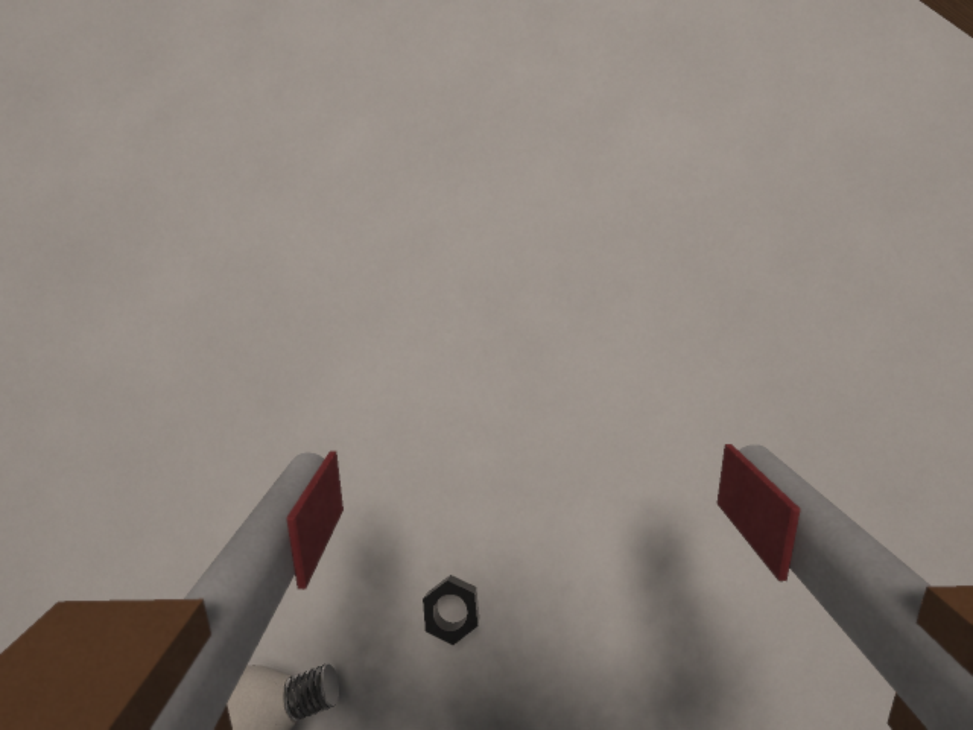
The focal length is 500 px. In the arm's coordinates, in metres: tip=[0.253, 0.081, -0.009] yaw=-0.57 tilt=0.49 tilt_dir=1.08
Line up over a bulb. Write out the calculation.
Bulb: pixel (280, 697)
Going straight down, the gripper lands at: (522, 472)
Gap right in the image ≈ -0.085 m
Gap up in the image ≈ -0.072 m
Image right, in the arm's axes = (cos(yaw), sin(yaw)) = (cos(-0.57), sin(-0.57)) = (0.842, -0.540)
Image up, in the arm's axes = (-sin(yaw), cos(yaw)) = (0.540, 0.842)
Move = gap right · image right + gap up · image up = -0.085 · (0.842, -0.540) + (-0.072) · (0.540, 0.842) = (-0.110, -0.015) m
New position = tip + move = (0.253, 0.081) + (-0.110, -0.015) = (0.143, 0.066) m
Distance to move = √((-0.110)² + (-0.015)²) = 0.111 m
Already lined up (within 0.02 m)? 0.111 ≥ 0.02, so no
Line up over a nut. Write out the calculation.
Nut: pixel (443, 625)
Going straight down, the gripper lands at: (522, 472)
Gap right in the image ≈ -0.031 m
Gap up in the image ≈ -0.055 m
Image right, in the arm's axes = (cos(yaw), sin(yaw)) = (cos(-0.57), sin(-0.57)) = (0.842, -0.540)
Image up, in the arm's axes = (-sin(yaw), cos(yaw)) = (0.540, 0.842)
Move = gap right · image right + gap up · image up = -0.031 · (0.842, -0.540) + (-0.055) · (0.540, 0.842) = (-0.056, -0.030) m
New position = tip + move = (0.253, 0.081) + (-0.056, -0.030) = (0.197, 0.051) m
Distance to move = √((-0.056)² + (-0.030)²) = 0.064 m
Already lined up (within 0.02 m)? 0.064 ≥ 0.02, so no
